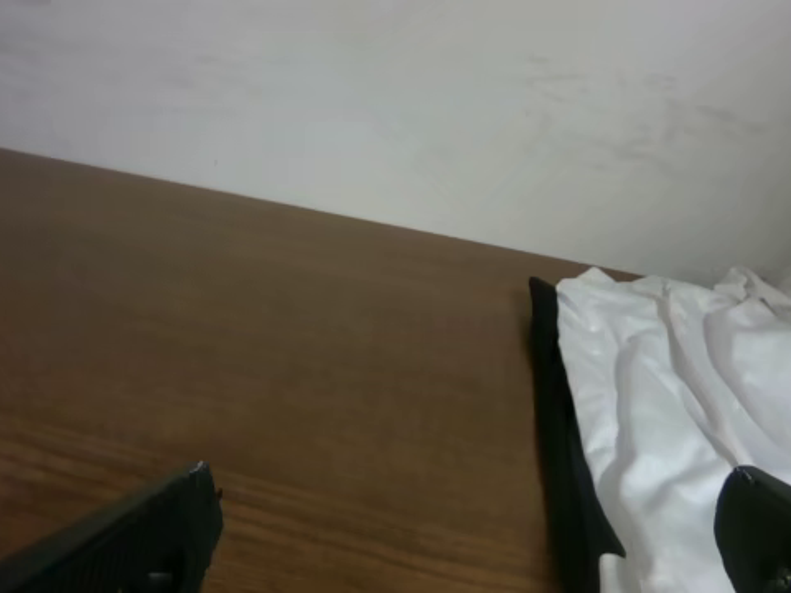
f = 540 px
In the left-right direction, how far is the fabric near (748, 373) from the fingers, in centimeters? Right by 21 cm.
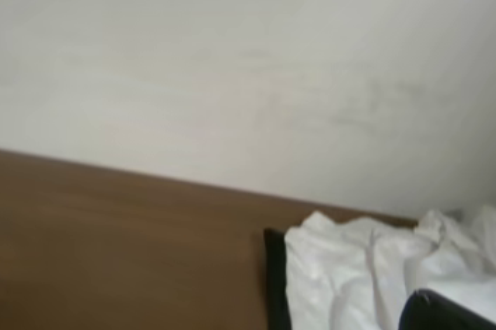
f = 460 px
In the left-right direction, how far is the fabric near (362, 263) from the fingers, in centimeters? Right by 18 cm.
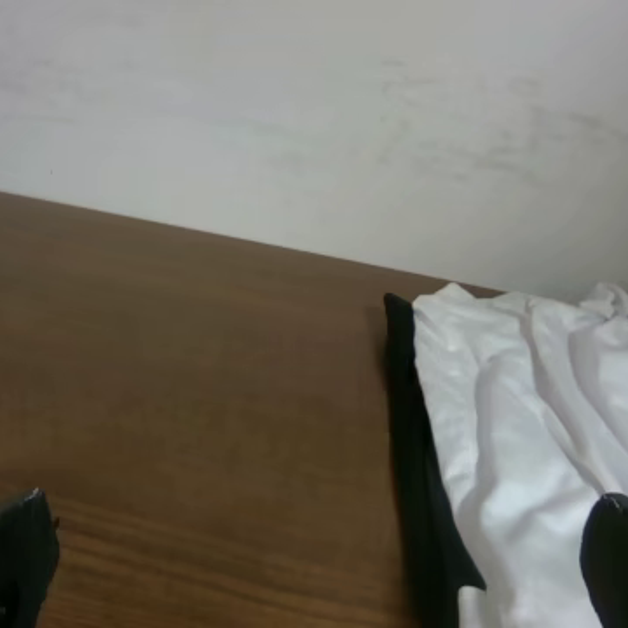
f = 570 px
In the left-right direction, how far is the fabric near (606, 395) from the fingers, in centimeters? Right by 20 cm.
